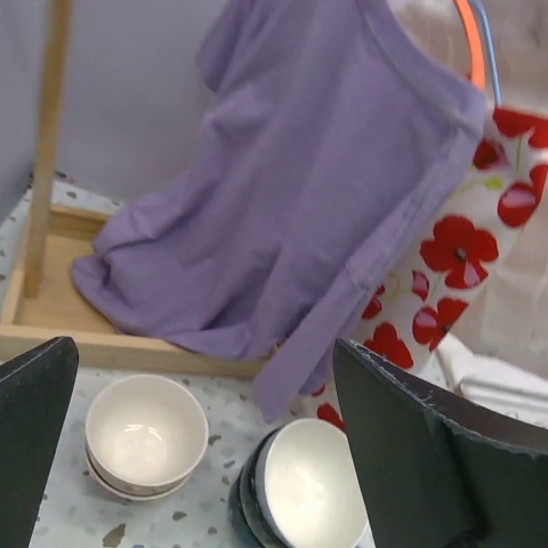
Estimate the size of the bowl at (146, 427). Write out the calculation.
Physical size ≈ 11.4 cm
Edge pixels: (86, 435), (208, 435)
Apparent size = 208 − 86 = 122 px
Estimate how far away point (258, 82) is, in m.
0.487
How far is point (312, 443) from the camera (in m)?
0.446
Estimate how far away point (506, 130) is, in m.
0.326
